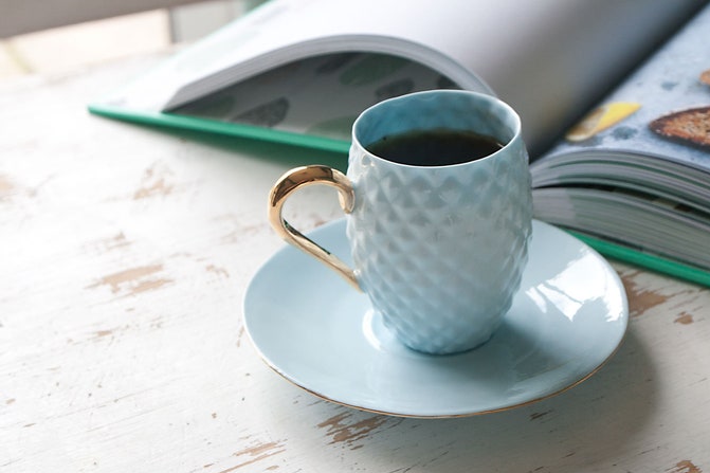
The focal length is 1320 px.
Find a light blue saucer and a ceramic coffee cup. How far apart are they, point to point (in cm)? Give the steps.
Light blue saucer: pixel (421, 382), depth ≈ 45.9 cm
Ceramic coffee cup: pixel (430, 215), depth ≈ 44.3 cm
Difference across the image ≈ 5.7 cm
Depth difference = 45.9 − 44.3 = 1.6 cm
Straight-line distance = √(difference across the image² + depth difference²) = √(5.7² + 1.6²) = 5.9 cm
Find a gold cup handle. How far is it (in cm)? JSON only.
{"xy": [294, 234], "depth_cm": 46.9}
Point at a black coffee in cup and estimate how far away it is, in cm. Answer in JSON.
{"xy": [435, 147], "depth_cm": 48.1}
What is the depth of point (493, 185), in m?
0.444
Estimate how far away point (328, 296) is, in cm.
50.9
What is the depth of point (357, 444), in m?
0.454
